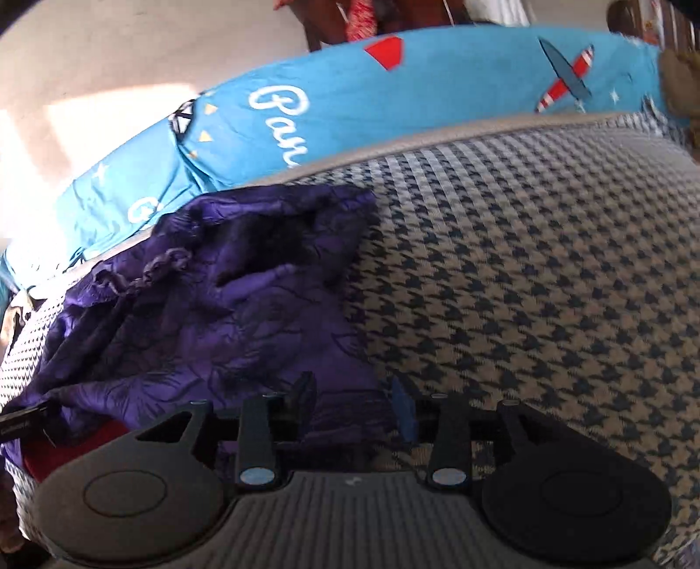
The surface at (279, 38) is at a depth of 1096 mm.
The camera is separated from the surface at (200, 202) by 277 mm.
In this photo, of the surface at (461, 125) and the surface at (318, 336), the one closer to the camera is the surface at (318, 336).
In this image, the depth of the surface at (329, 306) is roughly 194 mm.
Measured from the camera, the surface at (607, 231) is 231 mm away.
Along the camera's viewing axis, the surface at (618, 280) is 199 mm out.
